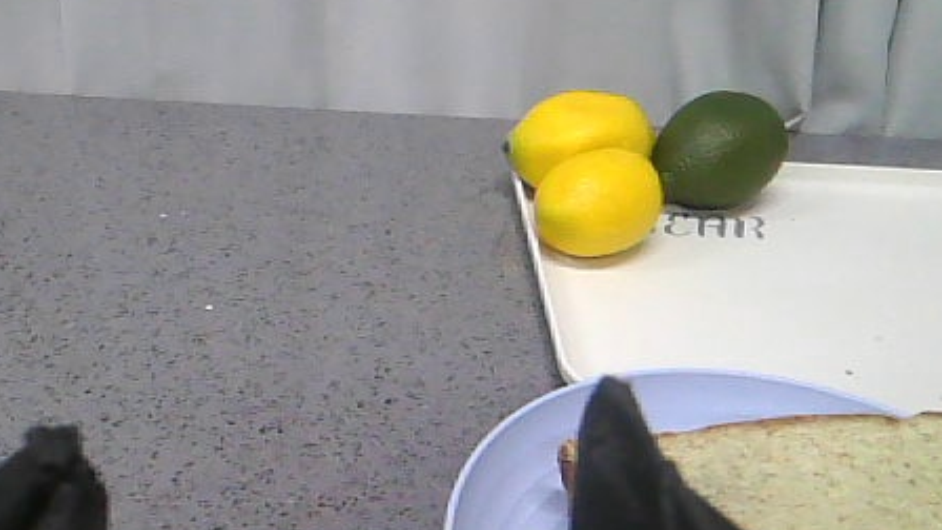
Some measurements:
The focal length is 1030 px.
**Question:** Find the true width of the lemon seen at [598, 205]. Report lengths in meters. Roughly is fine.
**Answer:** About 0.06 m across.

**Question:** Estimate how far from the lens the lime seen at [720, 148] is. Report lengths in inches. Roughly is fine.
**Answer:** About 23 in from the camera.

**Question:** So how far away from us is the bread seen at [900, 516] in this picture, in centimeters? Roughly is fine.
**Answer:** The camera is 31 cm from the bread seen at [900, 516].

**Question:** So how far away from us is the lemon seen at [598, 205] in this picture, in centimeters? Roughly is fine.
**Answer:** About 53 cm from the camera.

